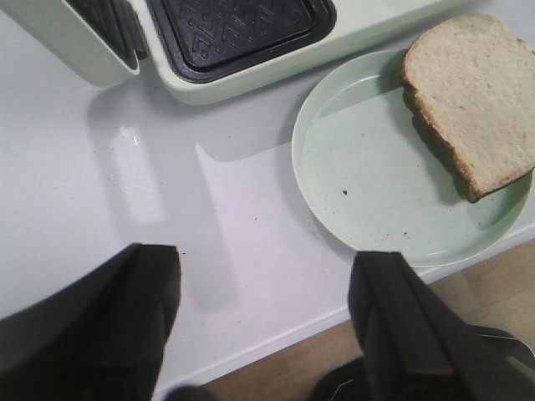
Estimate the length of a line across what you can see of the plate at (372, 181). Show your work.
Real size ≈ 18.0 cm
Opposite edges: (313, 89), (481, 251)
Size in the image = √((481 − 313)² + (251 − 89)²) = 233 px
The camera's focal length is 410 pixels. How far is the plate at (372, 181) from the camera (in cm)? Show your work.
Distance from the camera = focal length × real size ÷ size in the image = 410 × 18.0 ÷ 233 = 31.7 cm
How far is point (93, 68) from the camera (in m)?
0.249
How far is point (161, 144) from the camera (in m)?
0.361
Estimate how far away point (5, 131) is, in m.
0.374
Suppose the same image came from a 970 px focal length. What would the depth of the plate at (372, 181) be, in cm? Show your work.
Distance from the camera = focal length × real size ÷ size in the image = 970 × 18.0 ÷ 233 = 74.9 cm
